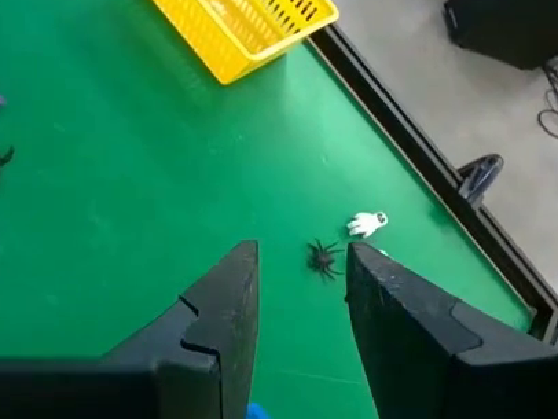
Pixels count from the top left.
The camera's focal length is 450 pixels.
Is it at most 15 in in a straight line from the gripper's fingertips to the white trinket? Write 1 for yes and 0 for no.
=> 1
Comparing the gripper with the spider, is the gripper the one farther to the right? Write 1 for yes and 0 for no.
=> 0
